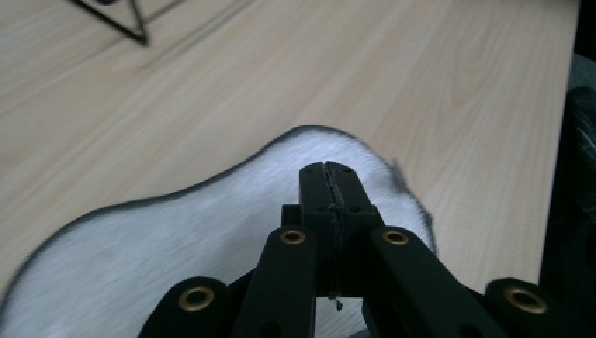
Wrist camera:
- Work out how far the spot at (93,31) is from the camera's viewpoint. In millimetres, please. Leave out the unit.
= 185
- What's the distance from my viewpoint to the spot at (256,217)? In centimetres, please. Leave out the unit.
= 14.7
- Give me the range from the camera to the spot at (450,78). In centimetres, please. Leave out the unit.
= 21.7
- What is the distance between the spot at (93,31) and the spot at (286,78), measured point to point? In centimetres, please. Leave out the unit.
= 12.1
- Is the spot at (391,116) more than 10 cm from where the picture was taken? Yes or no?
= yes
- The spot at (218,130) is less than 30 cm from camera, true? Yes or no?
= yes
